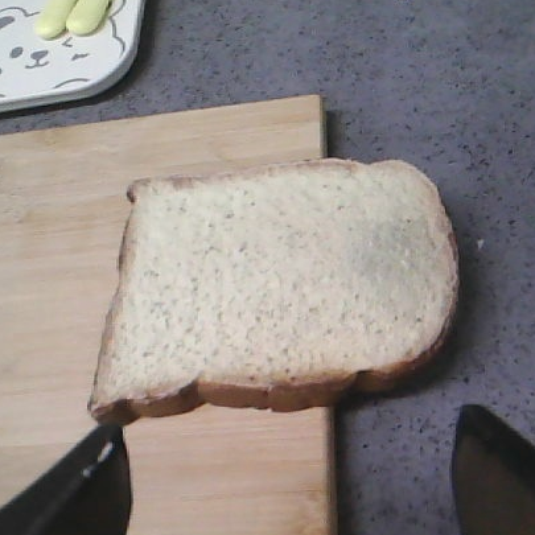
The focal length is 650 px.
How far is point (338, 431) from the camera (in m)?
0.252
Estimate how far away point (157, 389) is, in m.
0.239
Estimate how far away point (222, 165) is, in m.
0.316
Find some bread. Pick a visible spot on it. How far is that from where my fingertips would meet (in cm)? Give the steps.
Where the fingertips would meet: pixel (300, 464), depth ≈ 11.7 cm
Bread: pixel (283, 287), depth ≈ 25.3 cm
Forward = object depth - fingertip depth = 25.3 - 11.7 = 13.6 cm
Right of the fingertips ≈ -0.3 cm
Down from the fingertips ≈ -3.1 cm
Total distance = sqrt(forward^2 + right^2 + down^2) = sqrt(13.6^2 + (-0.3)^2 + (-3.1)^2) = 14.0 cm
